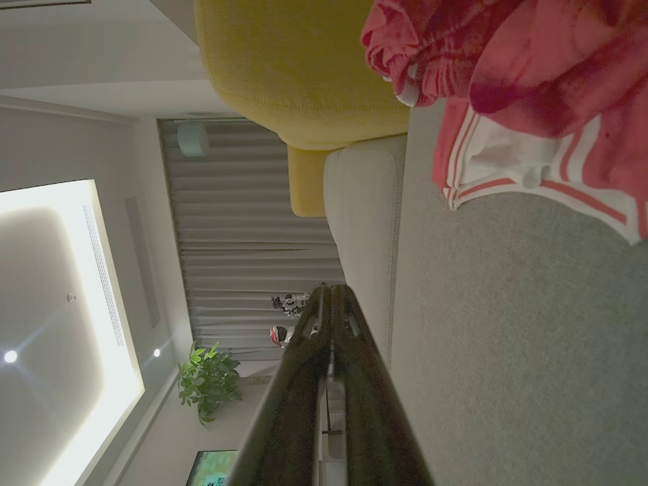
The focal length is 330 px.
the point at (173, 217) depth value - 3.97 m
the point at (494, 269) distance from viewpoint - 0.20 m
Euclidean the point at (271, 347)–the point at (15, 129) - 3.29 m
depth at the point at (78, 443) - 2.52 m
